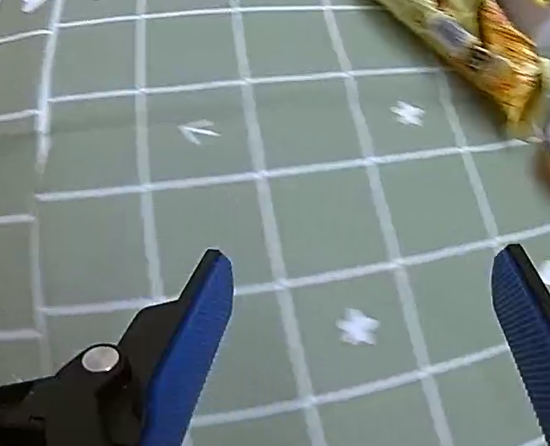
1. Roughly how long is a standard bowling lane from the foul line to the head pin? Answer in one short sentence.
It's about 18 metres (60 feet) long.
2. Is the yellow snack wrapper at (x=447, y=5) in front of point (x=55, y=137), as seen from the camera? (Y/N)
N.
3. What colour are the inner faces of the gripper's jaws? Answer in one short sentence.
The inner faces of the jaws are blue.
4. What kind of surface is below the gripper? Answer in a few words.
A grey-green surface with a white grid
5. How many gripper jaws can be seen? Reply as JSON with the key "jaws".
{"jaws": 2}
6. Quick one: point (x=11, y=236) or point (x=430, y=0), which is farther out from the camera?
I'd go with point (x=430, y=0).
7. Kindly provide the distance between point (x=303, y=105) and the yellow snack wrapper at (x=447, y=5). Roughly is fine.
Roughly 0.10 m.
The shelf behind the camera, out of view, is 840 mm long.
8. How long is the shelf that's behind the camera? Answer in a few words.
840 mm
